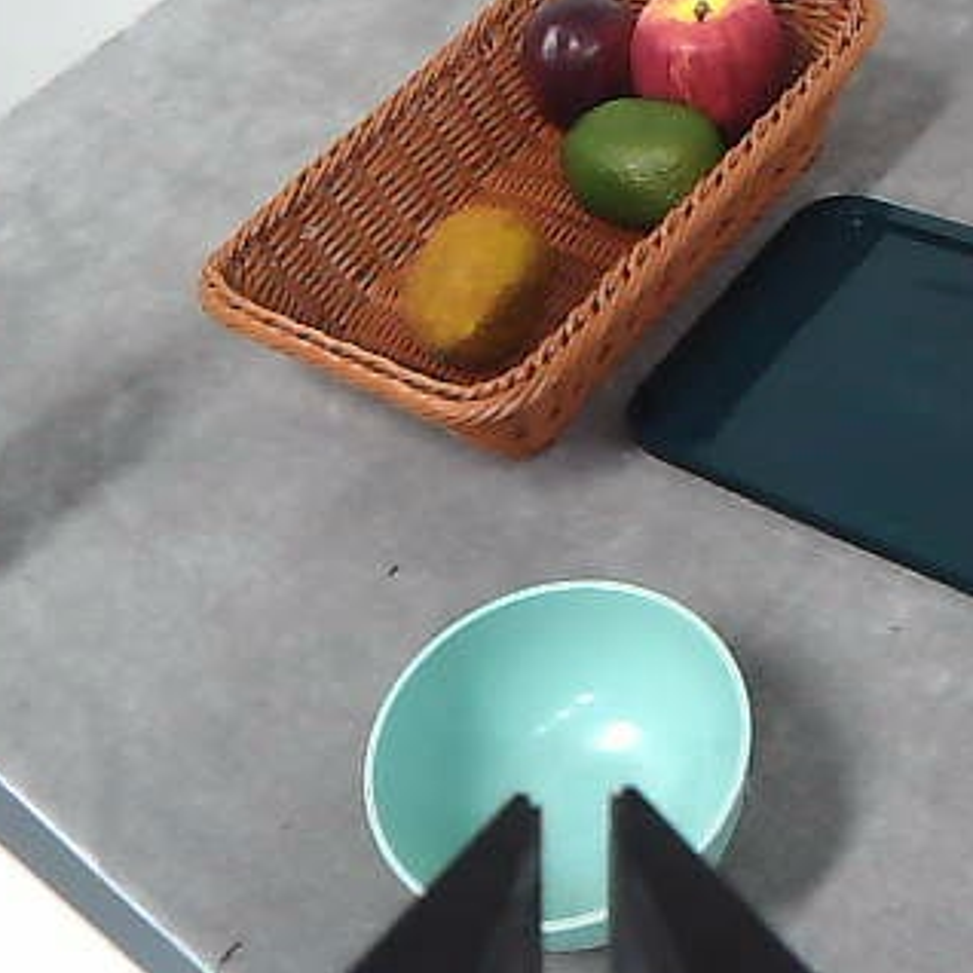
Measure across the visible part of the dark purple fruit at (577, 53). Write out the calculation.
Physical size ≈ 5.5 cm
Edges: (526, 79), (630, 27)
Size in pixels = √((630 - 526)² + (79 - 27)²) = 116 px
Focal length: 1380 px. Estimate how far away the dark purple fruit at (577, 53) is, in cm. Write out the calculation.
Distance from the camera = focal length × physical size / size in pixels = 1380 × 5.5 / 116 = 65.4 cm
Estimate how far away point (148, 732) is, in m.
0.525
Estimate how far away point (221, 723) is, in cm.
52.0
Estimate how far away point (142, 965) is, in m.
0.466
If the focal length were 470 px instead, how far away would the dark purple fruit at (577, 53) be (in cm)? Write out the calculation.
Distance from the camera = focal length × physical size / size in pixels = 470 × 5.5 / 116 = 22.3 cm
